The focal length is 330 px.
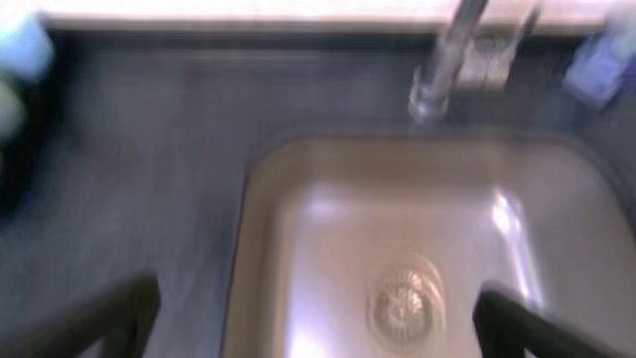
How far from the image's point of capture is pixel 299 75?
432 mm

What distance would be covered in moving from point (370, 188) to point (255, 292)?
0.181 meters

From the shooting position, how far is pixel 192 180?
0.371 metres

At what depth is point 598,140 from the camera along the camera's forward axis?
392 mm

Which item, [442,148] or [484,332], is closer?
[484,332]

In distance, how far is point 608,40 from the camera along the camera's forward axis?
0.367 meters

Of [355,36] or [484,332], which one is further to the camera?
[355,36]

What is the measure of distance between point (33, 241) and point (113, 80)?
0.220m

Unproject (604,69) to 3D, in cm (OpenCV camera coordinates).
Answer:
(33.8, -13.3, 37.9)

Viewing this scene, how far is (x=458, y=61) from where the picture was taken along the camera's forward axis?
0.334 metres

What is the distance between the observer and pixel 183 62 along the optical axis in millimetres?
444

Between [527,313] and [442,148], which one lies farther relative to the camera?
[442,148]

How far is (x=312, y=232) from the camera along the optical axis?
0.384 m

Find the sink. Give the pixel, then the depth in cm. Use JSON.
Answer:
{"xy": [297, 179], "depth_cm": 39.3}

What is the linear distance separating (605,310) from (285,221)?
1.110 ft

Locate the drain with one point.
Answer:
(406, 297)

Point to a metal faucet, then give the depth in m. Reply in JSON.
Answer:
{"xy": [448, 60], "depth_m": 0.334}

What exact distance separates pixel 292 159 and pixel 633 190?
0.385 metres

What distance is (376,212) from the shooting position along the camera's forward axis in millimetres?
396

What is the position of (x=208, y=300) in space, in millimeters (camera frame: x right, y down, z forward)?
(-105, 115, 314)
